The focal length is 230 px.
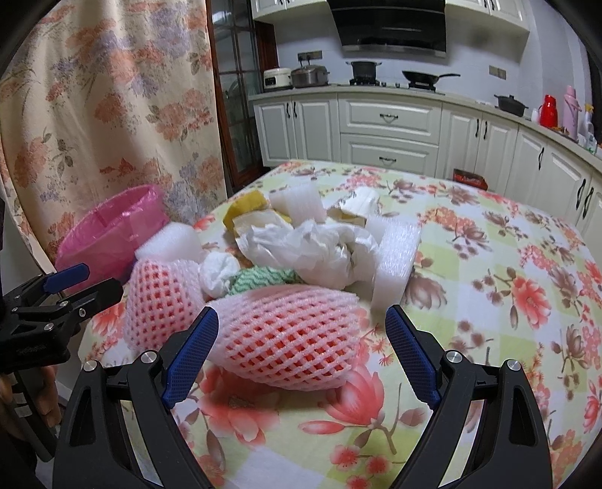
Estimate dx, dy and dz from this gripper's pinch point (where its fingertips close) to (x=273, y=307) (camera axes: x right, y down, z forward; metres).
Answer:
(-0.020, 0.003, 0.021)

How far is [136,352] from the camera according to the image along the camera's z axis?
186 mm

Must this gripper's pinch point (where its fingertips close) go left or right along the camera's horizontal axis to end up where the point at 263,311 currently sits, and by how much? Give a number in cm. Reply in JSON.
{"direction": "left", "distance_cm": 2.7}

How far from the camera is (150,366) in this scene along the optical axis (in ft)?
0.209

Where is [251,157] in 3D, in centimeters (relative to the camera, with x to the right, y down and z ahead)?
(-50.5, -91.0, 215.7)

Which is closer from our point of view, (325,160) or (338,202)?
(338,202)

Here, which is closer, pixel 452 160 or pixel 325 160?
pixel 452 160

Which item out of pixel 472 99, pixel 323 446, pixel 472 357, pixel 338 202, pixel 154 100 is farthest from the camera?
pixel 472 99

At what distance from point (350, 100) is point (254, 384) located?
1.695 meters

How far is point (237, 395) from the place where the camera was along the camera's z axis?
0.156m

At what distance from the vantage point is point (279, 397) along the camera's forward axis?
0.506 ft

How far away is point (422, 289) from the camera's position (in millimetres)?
217

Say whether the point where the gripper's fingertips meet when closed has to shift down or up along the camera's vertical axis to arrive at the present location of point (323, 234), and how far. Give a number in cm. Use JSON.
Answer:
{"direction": "up", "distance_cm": 4.8}

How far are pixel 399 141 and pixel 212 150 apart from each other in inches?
50.53

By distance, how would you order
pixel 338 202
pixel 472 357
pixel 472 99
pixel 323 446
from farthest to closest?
1. pixel 472 99
2. pixel 338 202
3. pixel 472 357
4. pixel 323 446

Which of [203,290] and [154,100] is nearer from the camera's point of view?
[203,290]

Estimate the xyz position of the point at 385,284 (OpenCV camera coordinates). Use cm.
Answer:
(6.8, 2.9, 18.0)

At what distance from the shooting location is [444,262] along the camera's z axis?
0.792ft

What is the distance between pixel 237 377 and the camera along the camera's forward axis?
170 millimetres

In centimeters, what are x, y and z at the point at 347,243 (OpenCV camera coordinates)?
(4.1, -0.4, 20.8)

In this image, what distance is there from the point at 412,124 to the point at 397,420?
1631 mm

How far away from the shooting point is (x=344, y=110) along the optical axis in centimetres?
142.3

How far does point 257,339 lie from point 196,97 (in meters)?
0.691

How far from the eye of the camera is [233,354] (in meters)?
0.135

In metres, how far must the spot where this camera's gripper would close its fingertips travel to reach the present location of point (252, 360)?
0.048

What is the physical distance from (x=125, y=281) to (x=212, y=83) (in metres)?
0.624

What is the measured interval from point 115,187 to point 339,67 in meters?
2.074
